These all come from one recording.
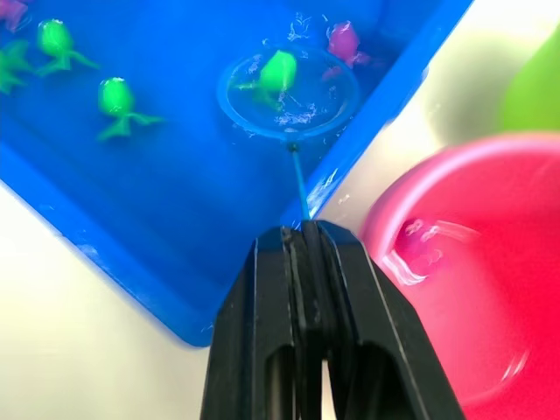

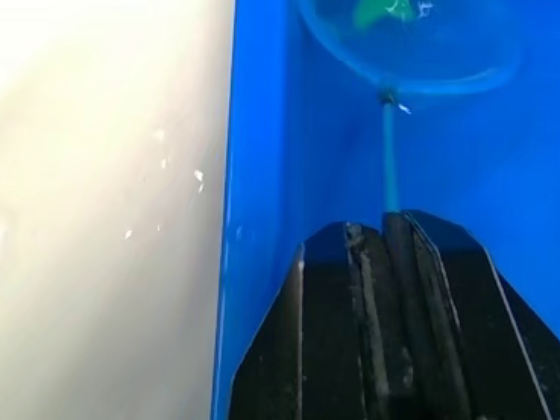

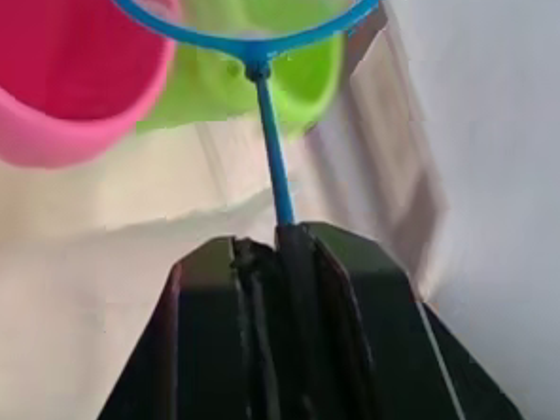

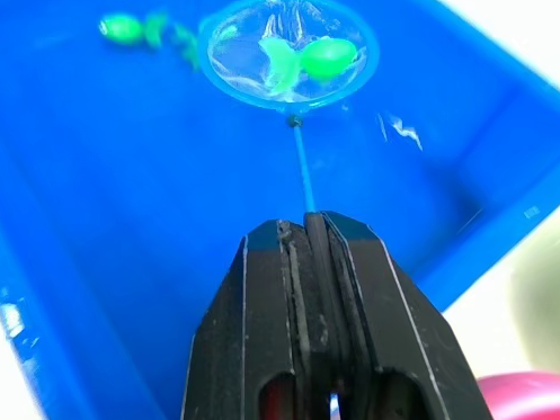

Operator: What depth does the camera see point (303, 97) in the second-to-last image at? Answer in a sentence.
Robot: The depth is 13.0 in.
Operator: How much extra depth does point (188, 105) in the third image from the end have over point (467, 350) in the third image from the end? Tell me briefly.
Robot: Around 6.2 in deeper.
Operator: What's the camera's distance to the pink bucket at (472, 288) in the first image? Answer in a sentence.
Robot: The pink bucket at (472, 288) in the first image sits about 7.2 in away.
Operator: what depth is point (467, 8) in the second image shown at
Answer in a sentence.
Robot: Point (467, 8) in the second image shown sits about 7.2 in away.
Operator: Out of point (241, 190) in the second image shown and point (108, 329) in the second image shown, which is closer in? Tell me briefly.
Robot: Looks like point (241, 190) in the second image shown.
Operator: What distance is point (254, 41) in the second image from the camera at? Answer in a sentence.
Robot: The camera is 4.5 in from point (254, 41) in the second image.
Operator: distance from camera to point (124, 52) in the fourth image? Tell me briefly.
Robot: Roughly 9.6 in.
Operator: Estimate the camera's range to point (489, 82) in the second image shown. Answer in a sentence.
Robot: That's 6.6 in.
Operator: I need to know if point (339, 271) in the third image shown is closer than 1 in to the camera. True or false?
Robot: false
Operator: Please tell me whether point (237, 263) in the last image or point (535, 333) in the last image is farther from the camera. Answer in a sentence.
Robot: That's point (535, 333) in the last image.
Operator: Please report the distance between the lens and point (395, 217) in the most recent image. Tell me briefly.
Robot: Roughly 8.0 in.
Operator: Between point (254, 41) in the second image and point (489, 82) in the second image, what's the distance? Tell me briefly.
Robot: roughly 3.3 in
